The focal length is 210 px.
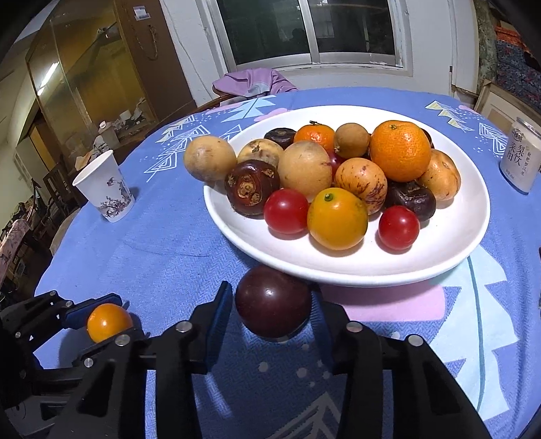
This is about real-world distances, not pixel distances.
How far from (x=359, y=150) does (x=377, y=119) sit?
0.143 metres

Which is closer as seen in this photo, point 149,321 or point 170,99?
point 149,321

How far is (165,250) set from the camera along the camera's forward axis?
181 mm

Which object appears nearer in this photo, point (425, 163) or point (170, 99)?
point (425, 163)

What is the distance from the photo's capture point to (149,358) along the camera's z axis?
0.060 meters

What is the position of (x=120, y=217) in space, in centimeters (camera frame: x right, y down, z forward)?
(-20.7, -0.6, 24.2)

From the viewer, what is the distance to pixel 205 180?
164 millimetres

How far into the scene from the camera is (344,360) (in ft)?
0.198

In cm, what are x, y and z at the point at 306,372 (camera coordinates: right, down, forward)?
(2.0, 8.3, 9.3)

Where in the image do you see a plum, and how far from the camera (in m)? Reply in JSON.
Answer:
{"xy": [273, 301], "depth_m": 0.095}

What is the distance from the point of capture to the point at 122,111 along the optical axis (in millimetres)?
1132

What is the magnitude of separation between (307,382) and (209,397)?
5.9 cm

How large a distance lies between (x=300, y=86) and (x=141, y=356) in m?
1.366

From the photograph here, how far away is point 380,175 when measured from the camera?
12.2 centimetres

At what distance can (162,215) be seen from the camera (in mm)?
220

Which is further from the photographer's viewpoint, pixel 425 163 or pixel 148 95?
pixel 148 95

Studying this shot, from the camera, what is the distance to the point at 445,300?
3.81 inches

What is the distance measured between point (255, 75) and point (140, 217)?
0.942m
